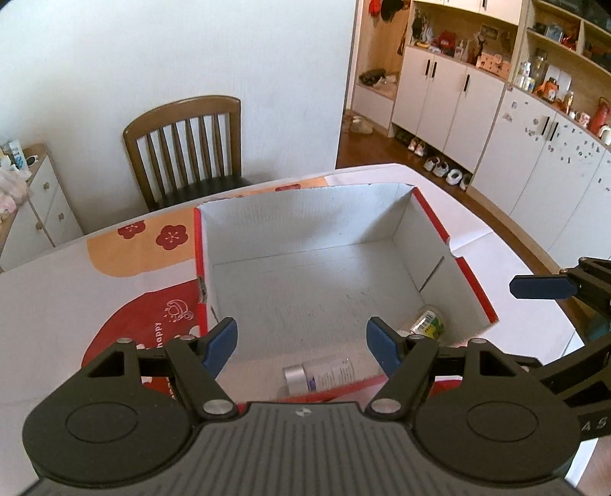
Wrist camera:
If you measured from the camera, would pixel (425, 26) or pixel (317, 59) be closer? Answer in a sentence. Looking at pixel (425, 26) and pixel (317, 59), what sits nearer the lens is pixel (317, 59).
Pixel (294, 121) vs pixel (381, 269): how much deeper into the scene is the first (m)? Answer in a sentence. Along the optical axis, pixel (294, 121) is offset behind pixel (381, 269) by 0.779 meters.
Report the depth value at pixel (456, 175). Give it in m. Answer in a sentence. The range from the camera to pixel (456, 175) is 2.014 meters.
Pixel (182, 276) and pixel (426, 113): how much farther off is the second one (m)? Answer in a sentence. From the camera, pixel (426, 113) is more distant than pixel (182, 276) by 1.654 meters.
What is the true 3D distance from pixel (456, 175) to pixel (425, 26) (m)? Answer in a sentence. Going straight from pixel (456, 175) to pixel (425, 26) covers 1.395 meters.
What distance is there between pixel (381, 269) and pixel (294, 121) (m)? Answer in a sentence. Between pixel (381, 269) and pixel (294, 121), the distance is 1.001 meters.
how far apart pixel (317, 59) and pixel (426, 113)
Give it in m. Answer in a sentence. Measured point to point, pixel (317, 59) and pixel (426, 113) are 1.477 meters apart.
